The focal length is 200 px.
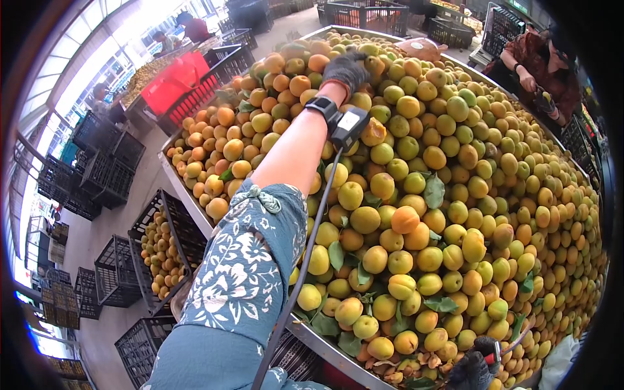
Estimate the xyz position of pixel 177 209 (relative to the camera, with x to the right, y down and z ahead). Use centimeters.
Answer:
(-62.3, 1.2, 78.9)

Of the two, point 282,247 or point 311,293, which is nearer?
point 282,247

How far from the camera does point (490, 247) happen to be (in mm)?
275

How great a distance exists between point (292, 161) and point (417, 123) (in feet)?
0.92

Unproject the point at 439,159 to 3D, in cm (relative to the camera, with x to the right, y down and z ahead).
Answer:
(23.6, -8.8, 30.6)

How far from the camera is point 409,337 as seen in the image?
236 mm

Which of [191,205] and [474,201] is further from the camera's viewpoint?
[191,205]

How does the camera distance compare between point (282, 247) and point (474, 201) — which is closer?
point (282, 247)

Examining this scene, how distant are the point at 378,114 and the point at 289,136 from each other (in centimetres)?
19.8

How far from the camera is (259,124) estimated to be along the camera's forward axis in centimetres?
40.3

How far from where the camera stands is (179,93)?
18.82 inches

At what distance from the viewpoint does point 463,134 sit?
0.29 m

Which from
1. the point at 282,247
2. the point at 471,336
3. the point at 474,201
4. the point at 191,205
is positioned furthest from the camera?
the point at 191,205

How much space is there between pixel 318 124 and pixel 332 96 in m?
0.07

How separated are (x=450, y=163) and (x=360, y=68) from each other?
27.0cm

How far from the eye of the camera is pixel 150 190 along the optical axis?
1.15m

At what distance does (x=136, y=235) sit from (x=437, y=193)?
1.18 metres

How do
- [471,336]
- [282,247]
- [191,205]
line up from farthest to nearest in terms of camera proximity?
[191,205]
[471,336]
[282,247]

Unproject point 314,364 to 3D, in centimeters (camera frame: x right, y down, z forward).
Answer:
(0.7, 28.8, 28.4)

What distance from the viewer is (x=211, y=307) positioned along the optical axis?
119 millimetres

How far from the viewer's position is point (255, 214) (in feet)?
0.56

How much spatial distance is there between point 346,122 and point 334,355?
1.176 feet

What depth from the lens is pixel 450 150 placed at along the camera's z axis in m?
0.31
